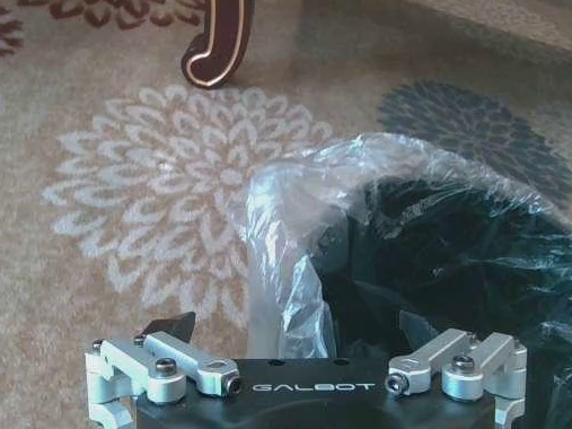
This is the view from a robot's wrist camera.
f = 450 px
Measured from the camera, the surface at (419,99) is 87.5 cm away.
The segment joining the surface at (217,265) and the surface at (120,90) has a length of 34.2 cm.
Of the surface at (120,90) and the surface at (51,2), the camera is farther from the surface at (51,2).
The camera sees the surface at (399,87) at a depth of 89.0 cm.
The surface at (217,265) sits 51.2 cm from the camera.
